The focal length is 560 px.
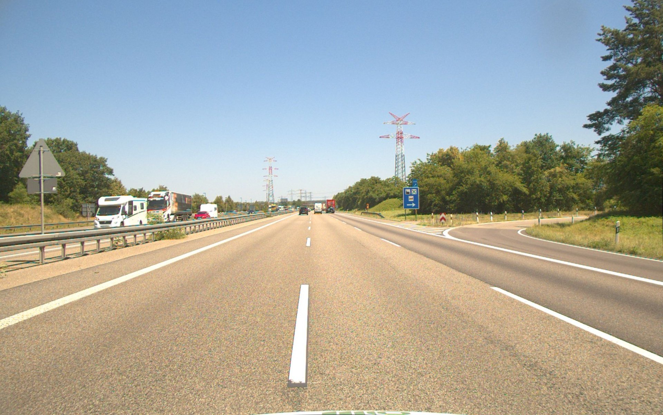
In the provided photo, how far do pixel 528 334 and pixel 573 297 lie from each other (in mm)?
3342

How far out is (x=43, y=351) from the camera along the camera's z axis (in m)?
5.83

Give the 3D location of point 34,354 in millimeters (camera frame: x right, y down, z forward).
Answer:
(-3119, 1478, 5751)

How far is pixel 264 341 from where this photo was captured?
646 centimetres

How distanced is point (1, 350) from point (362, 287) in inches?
246

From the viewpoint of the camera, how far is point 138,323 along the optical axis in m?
7.33

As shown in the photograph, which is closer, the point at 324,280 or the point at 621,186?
the point at 324,280

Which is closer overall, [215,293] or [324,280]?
[215,293]

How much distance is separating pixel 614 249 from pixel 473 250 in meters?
6.08

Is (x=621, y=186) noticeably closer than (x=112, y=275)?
No

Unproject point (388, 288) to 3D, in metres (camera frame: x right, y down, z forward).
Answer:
(0.99, 1.54, 10.70)

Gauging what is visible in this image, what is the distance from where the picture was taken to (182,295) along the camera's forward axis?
9461mm

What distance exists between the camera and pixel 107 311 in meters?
8.01

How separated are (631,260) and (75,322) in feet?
52.1

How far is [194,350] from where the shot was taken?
19.6 feet

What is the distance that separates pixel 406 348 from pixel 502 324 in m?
1.93

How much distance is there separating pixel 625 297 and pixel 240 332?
697 cm

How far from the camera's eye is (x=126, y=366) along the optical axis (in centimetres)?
536

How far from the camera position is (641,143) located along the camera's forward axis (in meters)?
43.3

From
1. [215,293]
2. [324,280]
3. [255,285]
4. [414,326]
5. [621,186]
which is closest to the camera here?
[414,326]

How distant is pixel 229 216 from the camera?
46.9 meters

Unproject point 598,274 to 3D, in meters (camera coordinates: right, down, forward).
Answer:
(6.31, 1.60, 13.42)

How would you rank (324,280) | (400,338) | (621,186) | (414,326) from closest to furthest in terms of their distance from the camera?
1. (400,338)
2. (414,326)
3. (324,280)
4. (621,186)
